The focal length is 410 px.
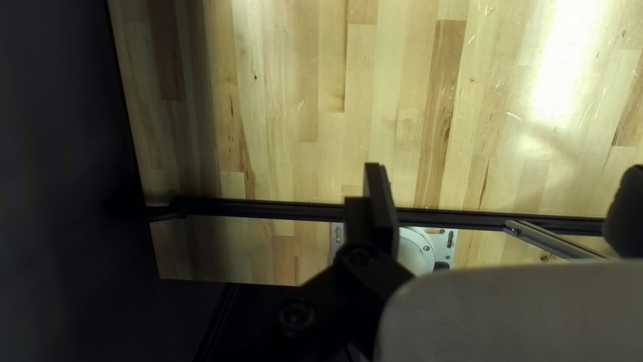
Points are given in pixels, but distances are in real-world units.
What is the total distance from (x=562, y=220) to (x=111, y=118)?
0.66m

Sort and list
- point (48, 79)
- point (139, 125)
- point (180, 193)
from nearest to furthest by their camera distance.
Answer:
1. point (48, 79)
2. point (139, 125)
3. point (180, 193)

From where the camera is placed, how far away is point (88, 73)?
0.53m

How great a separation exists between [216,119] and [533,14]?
16.39 inches

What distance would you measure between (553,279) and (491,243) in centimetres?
57.5

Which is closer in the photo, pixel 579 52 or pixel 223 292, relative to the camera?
pixel 579 52

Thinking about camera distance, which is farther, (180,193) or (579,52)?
(180,193)

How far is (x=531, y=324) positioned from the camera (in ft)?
0.22

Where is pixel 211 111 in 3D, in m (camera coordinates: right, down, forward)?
(-0.148, -0.094, 0.555)

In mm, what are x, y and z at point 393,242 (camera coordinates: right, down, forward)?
(20, 17, 110)

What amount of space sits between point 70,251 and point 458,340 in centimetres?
56.6

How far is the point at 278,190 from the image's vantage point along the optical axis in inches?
23.53

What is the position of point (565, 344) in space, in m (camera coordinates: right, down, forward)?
(0.038, 0.026, 0.063)

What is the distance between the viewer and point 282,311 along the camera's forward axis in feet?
0.30

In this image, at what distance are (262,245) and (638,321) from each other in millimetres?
598

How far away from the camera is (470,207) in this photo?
0.58 m

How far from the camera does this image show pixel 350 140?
55.4 cm

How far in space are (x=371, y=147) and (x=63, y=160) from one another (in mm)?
385

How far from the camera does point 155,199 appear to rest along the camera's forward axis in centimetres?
62.2

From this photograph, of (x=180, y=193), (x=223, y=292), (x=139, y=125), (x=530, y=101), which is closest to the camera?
(x=530, y=101)

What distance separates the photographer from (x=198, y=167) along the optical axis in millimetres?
593

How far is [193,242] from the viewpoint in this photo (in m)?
0.65

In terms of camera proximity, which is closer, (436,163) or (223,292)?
(436,163)
